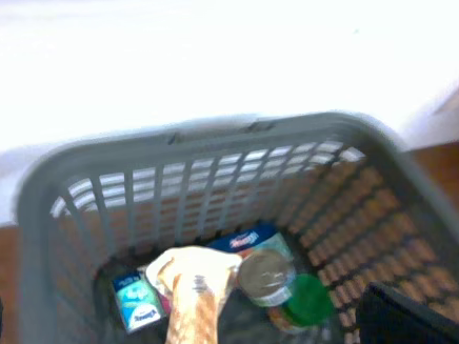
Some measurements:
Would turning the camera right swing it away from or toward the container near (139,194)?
Away from.
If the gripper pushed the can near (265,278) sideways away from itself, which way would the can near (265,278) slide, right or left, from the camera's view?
Right.
